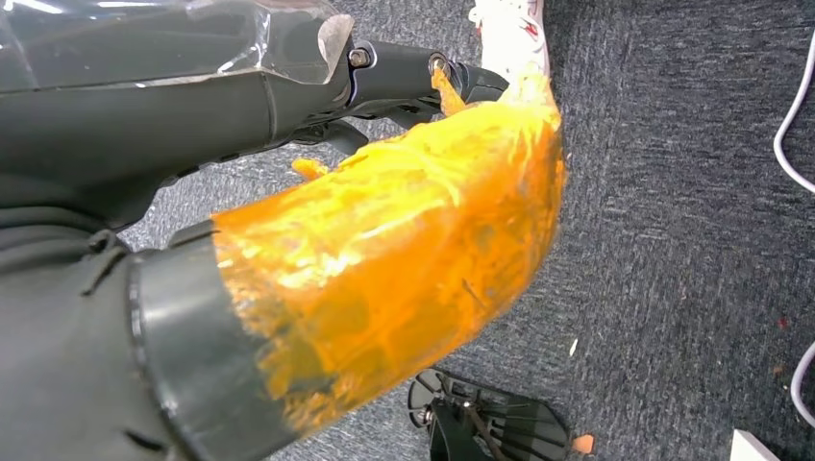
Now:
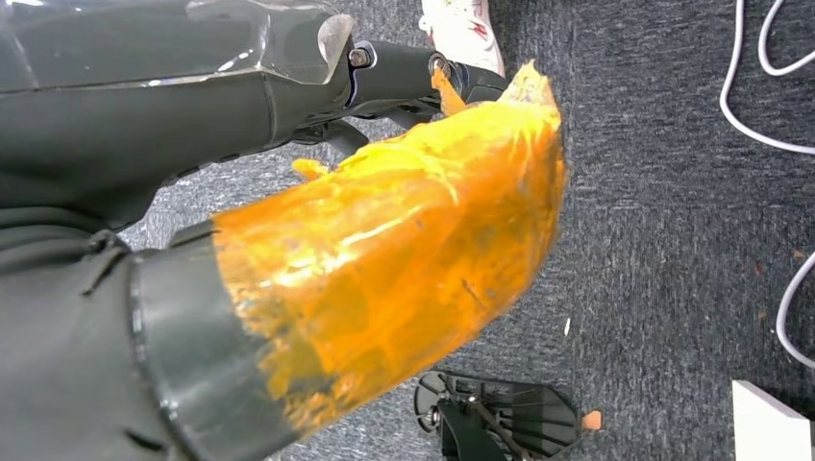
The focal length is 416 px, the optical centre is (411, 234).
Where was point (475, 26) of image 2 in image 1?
[527, 25]
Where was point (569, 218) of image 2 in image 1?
[593, 238]
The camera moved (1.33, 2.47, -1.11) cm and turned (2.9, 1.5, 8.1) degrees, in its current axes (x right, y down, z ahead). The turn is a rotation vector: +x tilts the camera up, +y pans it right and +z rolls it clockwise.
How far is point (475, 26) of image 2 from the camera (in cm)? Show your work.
Same point in image 1: (527, 25)
Lens distortion: small
Without the rotation = (527, 25) rotated by (-2.9, -1.5, -8.1) degrees = (485, 39)
Parallax in y = 39 - 26 = 13 px
Pixels from centre = 39 - 234 = -195 px
Depth = (focal length * move down - pixels from centre * move ahead) / parallax = (416 * 2.47 - (-195) * (-1.11)) / 13 = (1027.52 - 216.45) / 13 = 811.07 / 13 = 62.4 cm
